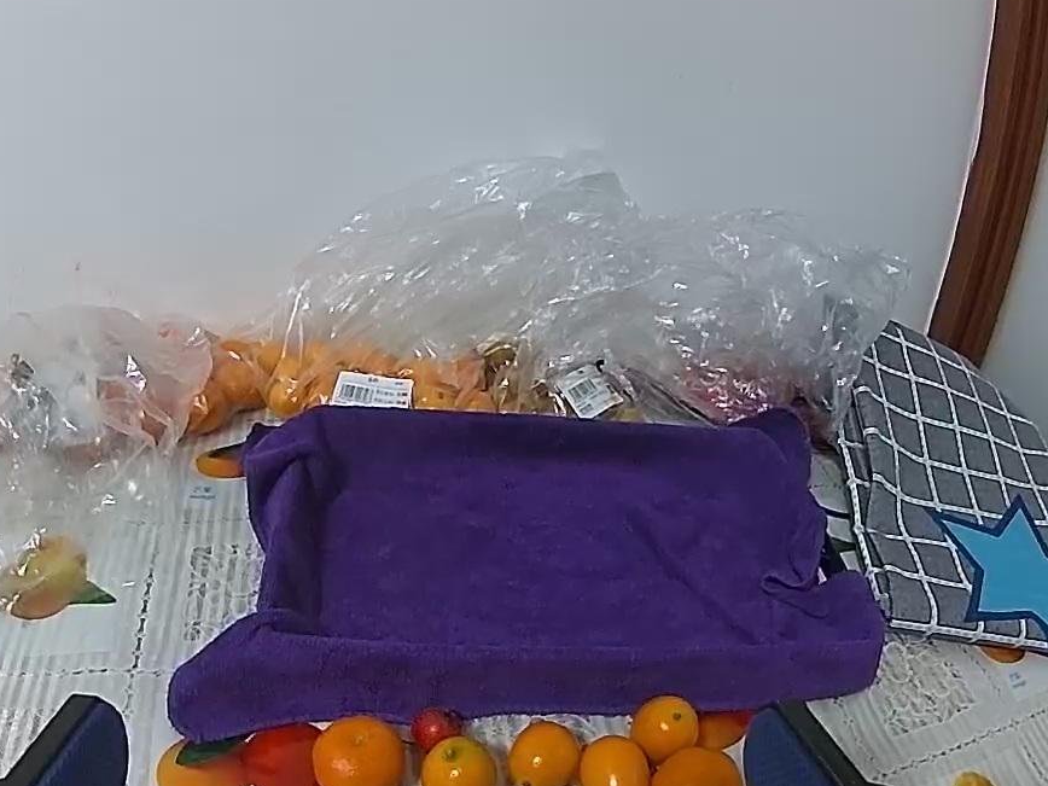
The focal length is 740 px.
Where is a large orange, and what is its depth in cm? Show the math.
Position in the image: (359, 751)
Edges: (313, 760), (405, 760)
Size in pixels = 405 - 313 = 92 px
True size: about 3.9 cm
Depth = focal length * true size / size in pixels = 740 * 3.9 / 92 = 31.4 cm
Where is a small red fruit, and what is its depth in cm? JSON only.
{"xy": [432, 723], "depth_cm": 32.0}
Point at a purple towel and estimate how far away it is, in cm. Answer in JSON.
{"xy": [479, 566], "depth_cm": 42.8}
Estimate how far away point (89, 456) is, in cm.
44.1
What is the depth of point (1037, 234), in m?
0.554
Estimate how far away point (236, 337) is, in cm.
57.2
